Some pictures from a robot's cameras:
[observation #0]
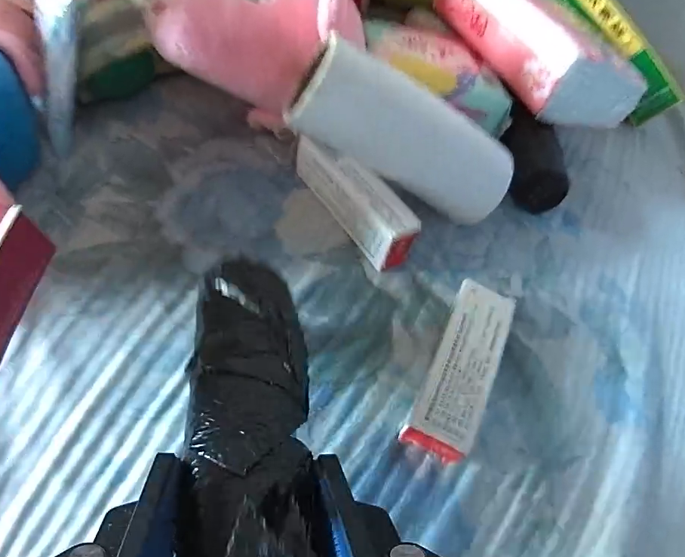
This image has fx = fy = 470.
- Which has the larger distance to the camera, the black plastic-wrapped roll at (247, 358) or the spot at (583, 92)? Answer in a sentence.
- The more distant is the spot at (583, 92).
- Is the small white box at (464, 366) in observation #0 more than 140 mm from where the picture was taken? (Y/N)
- Y
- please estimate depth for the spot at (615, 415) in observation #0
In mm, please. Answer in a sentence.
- It's 205 mm away.
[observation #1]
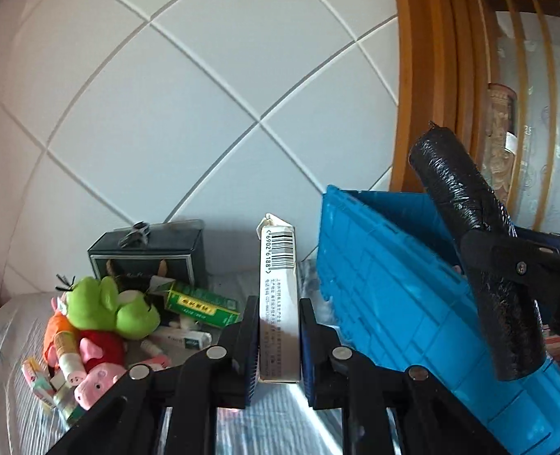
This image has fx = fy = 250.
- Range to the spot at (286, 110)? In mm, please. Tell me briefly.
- 616 mm or so.
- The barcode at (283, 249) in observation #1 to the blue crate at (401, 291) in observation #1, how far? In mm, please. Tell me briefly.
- Close to 228 mm.
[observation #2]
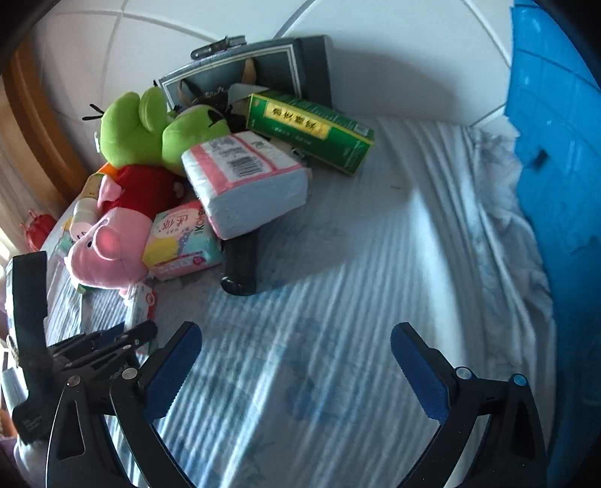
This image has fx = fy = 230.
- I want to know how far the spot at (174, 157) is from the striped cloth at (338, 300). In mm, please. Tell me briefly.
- 248 mm or so.
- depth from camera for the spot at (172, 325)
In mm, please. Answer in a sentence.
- I'd say 193 mm.
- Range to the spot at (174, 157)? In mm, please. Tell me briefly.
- Close to 238 mm.
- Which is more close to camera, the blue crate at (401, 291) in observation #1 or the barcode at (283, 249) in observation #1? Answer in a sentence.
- The barcode is nearer the lens.
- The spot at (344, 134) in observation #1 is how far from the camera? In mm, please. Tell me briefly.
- Looks like 697 mm.
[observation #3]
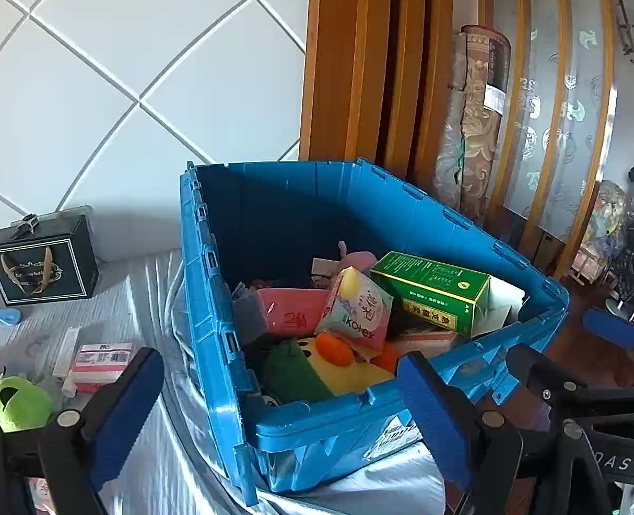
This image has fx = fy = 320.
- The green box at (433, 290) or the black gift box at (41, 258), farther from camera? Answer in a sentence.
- The black gift box is farther.
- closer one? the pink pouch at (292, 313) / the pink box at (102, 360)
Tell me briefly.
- Looks like the pink pouch.
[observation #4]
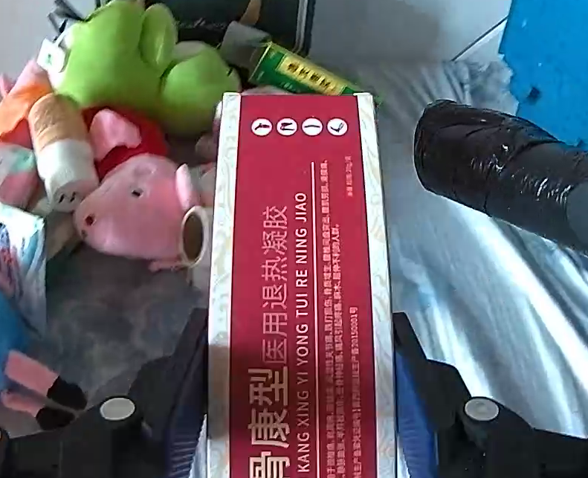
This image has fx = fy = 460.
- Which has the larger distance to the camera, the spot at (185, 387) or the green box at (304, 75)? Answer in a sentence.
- I think the green box at (304, 75).
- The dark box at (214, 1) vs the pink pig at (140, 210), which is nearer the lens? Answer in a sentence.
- The nearer one is the pink pig.
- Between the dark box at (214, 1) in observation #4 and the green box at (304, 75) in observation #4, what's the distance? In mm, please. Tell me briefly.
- About 139 mm, straight-line.
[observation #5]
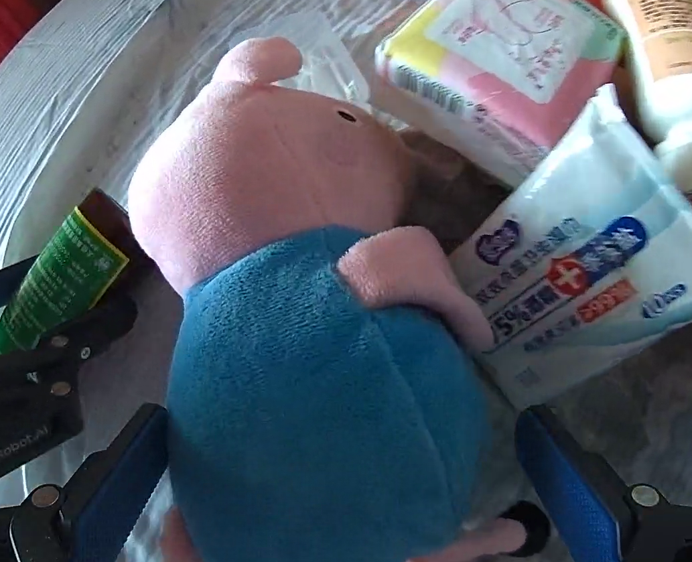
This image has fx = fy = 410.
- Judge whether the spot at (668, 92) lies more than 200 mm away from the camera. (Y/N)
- N
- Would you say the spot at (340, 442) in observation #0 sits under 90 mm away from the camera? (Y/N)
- N
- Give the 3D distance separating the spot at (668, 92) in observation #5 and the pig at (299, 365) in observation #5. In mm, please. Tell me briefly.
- 148 mm or so.
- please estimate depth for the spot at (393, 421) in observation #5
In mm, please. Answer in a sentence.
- I'd say 83 mm.
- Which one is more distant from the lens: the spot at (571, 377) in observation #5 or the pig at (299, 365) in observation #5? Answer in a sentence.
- The more distant is the spot at (571, 377) in observation #5.
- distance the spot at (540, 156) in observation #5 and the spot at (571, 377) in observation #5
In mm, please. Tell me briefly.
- Approximately 75 mm.
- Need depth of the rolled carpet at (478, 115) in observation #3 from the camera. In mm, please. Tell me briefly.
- About 983 mm from the camera.
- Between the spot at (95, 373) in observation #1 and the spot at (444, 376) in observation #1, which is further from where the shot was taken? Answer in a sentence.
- The spot at (95, 373) in observation #1 sits farther back.
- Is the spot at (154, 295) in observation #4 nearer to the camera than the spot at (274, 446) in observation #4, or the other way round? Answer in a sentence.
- The closer one is the spot at (274, 446) in observation #4.
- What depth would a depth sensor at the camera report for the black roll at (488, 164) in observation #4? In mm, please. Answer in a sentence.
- It's 131 mm away.
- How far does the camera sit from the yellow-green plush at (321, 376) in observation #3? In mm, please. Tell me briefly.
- 276 mm or so.
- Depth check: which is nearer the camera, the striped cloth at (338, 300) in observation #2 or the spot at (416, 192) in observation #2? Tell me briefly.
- Going with the striped cloth at (338, 300) in observation #2.
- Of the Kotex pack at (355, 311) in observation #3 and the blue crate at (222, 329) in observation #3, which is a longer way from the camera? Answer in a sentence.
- It would be the Kotex pack.
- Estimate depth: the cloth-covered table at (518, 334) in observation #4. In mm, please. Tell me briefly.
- 366 mm, roughly.
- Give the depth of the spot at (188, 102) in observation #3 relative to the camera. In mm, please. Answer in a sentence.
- I'd say 687 mm.
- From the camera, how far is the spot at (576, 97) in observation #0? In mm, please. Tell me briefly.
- Roughly 237 mm.
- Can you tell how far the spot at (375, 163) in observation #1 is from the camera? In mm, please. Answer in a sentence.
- I'd estimate 772 mm.
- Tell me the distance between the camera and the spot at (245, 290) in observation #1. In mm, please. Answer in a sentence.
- The camera is 644 mm from the spot at (245, 290) in observation #1.
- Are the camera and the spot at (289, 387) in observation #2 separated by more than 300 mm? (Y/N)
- N
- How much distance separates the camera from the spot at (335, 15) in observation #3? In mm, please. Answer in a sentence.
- It's roughly 643 mm from the lens.
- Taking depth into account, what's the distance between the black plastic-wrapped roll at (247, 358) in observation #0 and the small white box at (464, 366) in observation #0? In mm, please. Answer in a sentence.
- It comes to 108 mm.
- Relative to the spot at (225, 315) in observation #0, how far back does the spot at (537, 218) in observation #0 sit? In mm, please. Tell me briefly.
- 120 mm.
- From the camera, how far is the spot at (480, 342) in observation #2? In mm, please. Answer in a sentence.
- The depth is 127 mm.
